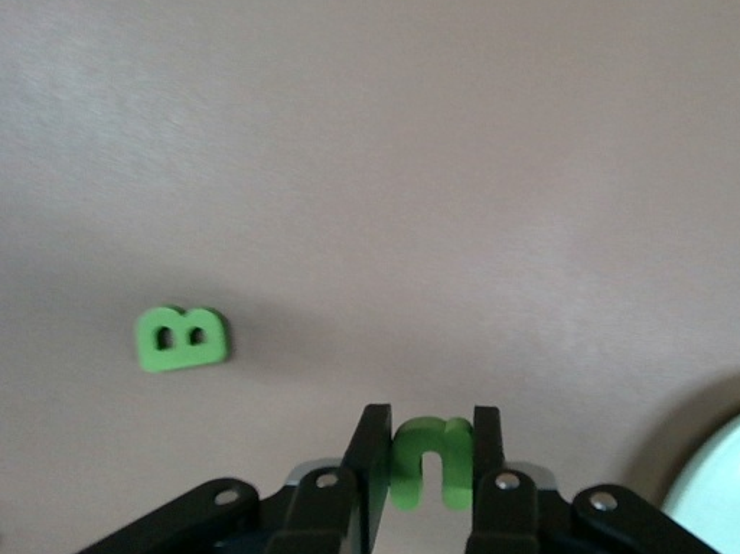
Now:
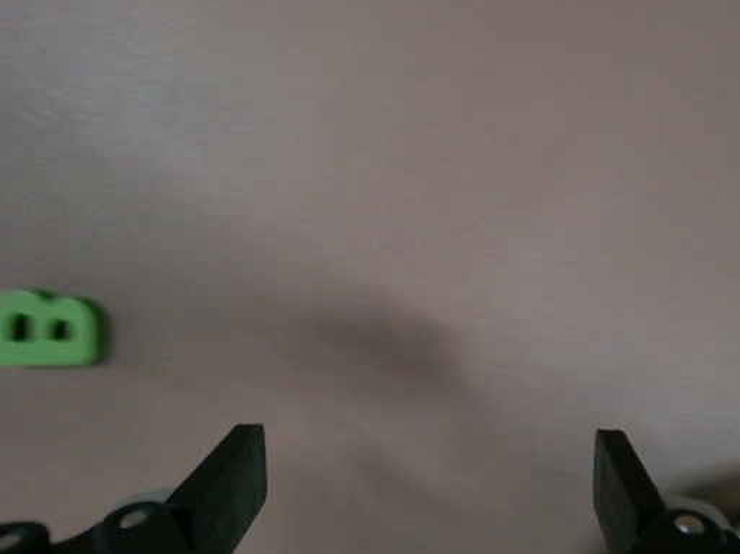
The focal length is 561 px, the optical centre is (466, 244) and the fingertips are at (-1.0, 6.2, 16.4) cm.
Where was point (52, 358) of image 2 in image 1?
[192, 360]
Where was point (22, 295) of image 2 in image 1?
[162, 311]
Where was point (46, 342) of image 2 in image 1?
[186, 348]
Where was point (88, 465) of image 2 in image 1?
[233, 444]
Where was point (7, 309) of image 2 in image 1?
[153, 324]
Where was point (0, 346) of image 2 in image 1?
[152, 355]
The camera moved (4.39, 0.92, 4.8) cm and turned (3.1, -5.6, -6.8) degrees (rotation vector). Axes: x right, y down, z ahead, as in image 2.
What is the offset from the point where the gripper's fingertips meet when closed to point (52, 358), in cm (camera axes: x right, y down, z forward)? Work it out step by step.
In image 1: (192, 360)
Lens distortion: small
Without the rotation = (192, 360) rotated by (-3.1, 5.6, 6.8) degrees = (241, 357)
Shift in x = 241 − 52 = 189 px
Pixels from centre = 241 − 466 = -225 px
Depth = (focal length × move right − pixels from centre × move ahead) ÷ shift = (561 × 4.39 − (-225) × 4.8) ÷ 189 = (2462.79 − (-1080)) ÷ 189 = 3542.79 ÷ 189 = 18.7 cm
Right of the camera ≈ -14.0 cm
Down from the camera ≈ 3.9 cm
Offset = (right, down, depth) − fingertips = (-14.0, 3.9, 18.7) − (-1.0, 6.2, 16.4) = (-13.0, -2.3, 2.3) cm
Between the fingers? no
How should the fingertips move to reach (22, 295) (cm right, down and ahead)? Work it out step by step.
In image 1: (162, 311)
Lens distortion: small
Without the rotation = (162, 311) rotated by (-3.1, 5.6, 6.8) degrees = (221, 306)
Shift in x = 221 − 22 = 199 px
Pixels from centre = 221 − 466 = -245 px
Depth = (focal length × move right − pixels from centre × move ahead) ÷ shift = (561 × 4.39 − (-245) × 4.8) ÷ 199 = (2462.79 − (-1176)) ÷ 199 = 3638.79 ÷ 199 = 18.3 cm
Right of the camera ≈ -14.7 cm
Down from the camera ≈ 1.7 cm
Offset = (right, down, depth) − fingertips = (-14.7, 1.7, 18.3) − (-1.0, 6.2, 16.4) = (-13.7, -4.5, 1.9) cm
Between the fingers? no
